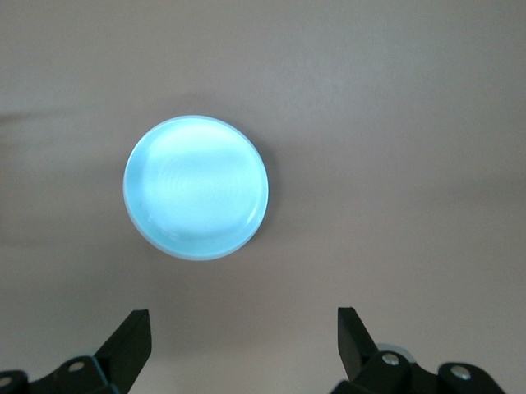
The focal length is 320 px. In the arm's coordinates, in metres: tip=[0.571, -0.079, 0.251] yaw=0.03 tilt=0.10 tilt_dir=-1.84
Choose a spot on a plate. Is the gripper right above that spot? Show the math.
Plate: pixel (196, 180)
Where the gripper would land: (260, 202)
Error right in the picture: about -0.084 m
Error up in the picture: about 0.029 m
Picture right, in the arm's axes = (cos(yaw), sin(yaw)) = (cos(0.03), sin(0.03)) = (1.000, 0.030)
Picture up, in the arm's axes = (-sin(yaw), cos(yaw)) = (-0.030, 1.000)
Move = error right * picture right + error up * picture up = -0.084 * (1.000, 0.030) + 0.029 * (-0.030, 1.000) = (-0.085, 0.026) m
New position = tip + move = (0.571, -0.079) + (-0.085, 0.026) = (0.486, -0.053) m
Distance to move = sqrt((-0.085)^2 + 0.026^2) = 0.089 m
Lined up (within 0.02 m)? 0.089 >= 0.02, so no
